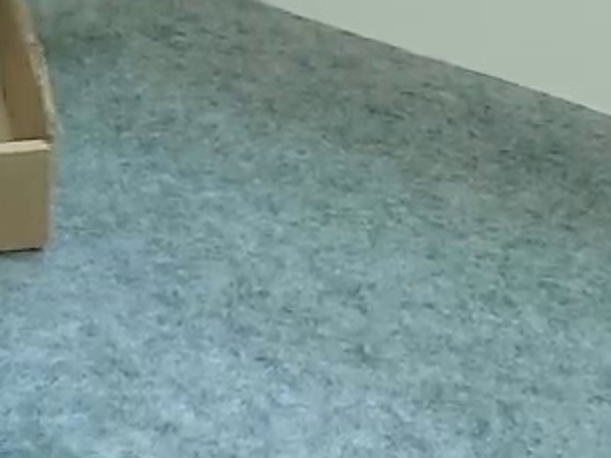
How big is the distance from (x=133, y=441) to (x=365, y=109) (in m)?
0.209

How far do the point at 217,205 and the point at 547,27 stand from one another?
187 mm

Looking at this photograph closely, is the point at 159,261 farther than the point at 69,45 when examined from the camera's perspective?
No

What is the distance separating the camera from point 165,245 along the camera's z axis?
1.002ft

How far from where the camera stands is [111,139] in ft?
1.145

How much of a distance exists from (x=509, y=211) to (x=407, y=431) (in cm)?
12.8

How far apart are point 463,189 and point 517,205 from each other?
0.021m

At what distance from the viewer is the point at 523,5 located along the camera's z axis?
424 mm

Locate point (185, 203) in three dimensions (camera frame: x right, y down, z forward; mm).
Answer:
(-43, -10, 325)

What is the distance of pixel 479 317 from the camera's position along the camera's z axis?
1.008 feet

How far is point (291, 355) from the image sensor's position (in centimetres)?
27.6

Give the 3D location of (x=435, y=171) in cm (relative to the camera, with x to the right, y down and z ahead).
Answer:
(5.2, -2.3, 37.2)

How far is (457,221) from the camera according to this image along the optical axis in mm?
349

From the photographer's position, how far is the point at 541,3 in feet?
1.380

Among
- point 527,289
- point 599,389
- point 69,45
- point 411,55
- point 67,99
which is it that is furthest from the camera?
point 411,55

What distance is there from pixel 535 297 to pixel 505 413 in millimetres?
60

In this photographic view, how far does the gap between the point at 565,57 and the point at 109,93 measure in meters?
0.205

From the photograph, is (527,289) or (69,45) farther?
(69,45)

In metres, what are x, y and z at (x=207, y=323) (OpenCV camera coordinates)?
(-0.031, 0.029, 0.279)

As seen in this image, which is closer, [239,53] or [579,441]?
[579,441]

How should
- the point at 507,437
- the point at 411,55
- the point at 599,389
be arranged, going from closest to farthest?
the point at 507,437 < the point at 599,389 < the point at 411,55

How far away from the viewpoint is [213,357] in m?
0.268

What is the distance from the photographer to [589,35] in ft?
1.381
